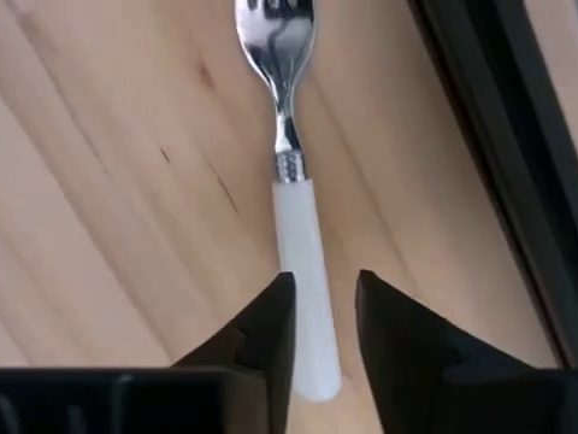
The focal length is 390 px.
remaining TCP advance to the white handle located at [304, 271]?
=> 1.7 centimeters.
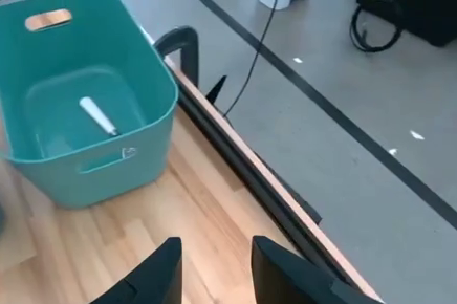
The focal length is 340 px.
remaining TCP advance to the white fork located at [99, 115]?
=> 38.7 centimeters.
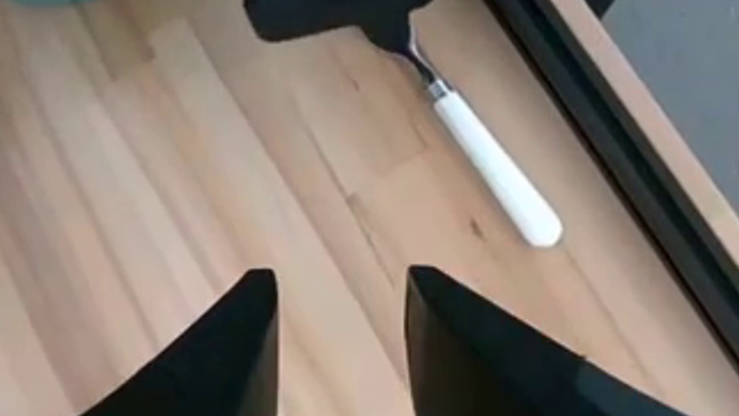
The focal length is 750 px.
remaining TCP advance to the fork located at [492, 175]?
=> 23.2 centimeters.
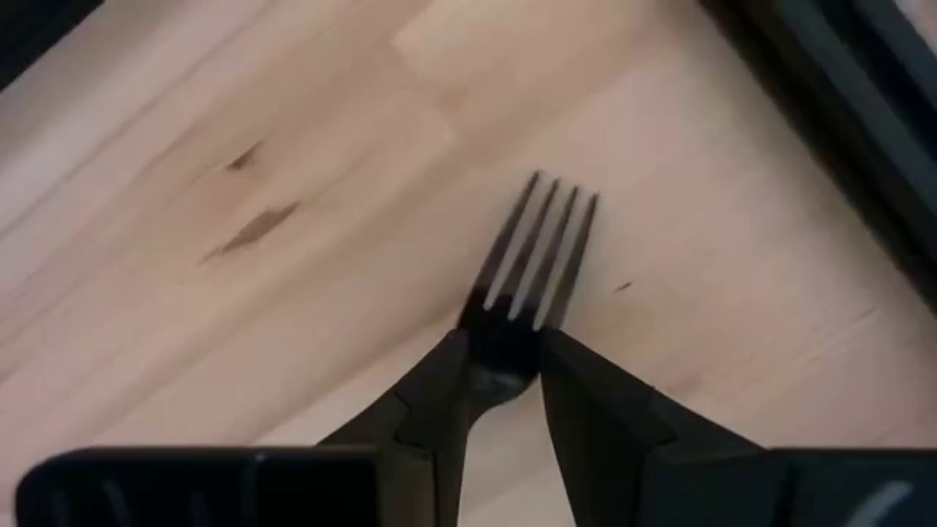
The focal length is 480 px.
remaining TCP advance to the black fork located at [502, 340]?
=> 0.5 centimeters.
